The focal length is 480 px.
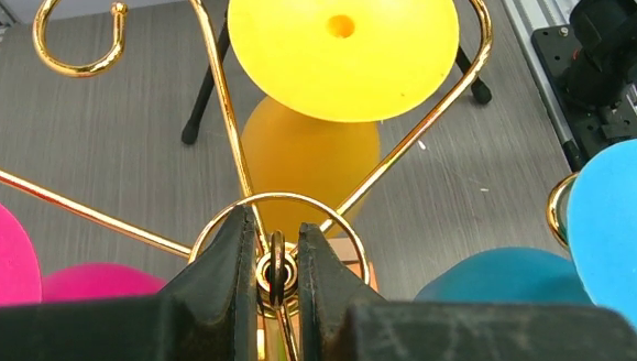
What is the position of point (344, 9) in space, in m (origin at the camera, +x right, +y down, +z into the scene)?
(0.008, -0.056, 0.155)

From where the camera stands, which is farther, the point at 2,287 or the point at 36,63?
the point at 36,63

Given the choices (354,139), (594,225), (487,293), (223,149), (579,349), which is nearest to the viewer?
(579,349)

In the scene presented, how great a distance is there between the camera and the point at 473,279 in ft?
0.741

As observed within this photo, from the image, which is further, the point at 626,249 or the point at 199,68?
the point at 199,68

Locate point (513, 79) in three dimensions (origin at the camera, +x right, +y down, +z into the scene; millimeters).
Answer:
(235, -122, 584)

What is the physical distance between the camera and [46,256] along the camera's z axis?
512 mm

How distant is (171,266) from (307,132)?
0.321 meters

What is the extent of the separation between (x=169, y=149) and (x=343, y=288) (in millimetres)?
514

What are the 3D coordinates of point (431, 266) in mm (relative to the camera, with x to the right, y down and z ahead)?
(113, 87, 487)

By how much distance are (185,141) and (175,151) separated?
1.9 centimetres

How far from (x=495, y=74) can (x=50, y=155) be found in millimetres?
559

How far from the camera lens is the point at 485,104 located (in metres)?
0.570

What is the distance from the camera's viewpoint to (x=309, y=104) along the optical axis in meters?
0.140

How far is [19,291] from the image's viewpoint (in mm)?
115

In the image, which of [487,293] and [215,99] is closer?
[487,293]

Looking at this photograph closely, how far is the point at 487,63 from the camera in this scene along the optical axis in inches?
23.49

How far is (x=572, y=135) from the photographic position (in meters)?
0.541

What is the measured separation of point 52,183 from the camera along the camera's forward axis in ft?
1.814

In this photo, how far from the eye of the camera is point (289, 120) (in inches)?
9.65

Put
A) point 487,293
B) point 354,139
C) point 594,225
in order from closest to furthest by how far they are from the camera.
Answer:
point 594,225
point 487,293
point 354,139

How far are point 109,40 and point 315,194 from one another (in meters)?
0.535

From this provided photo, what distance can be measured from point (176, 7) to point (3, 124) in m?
0.283
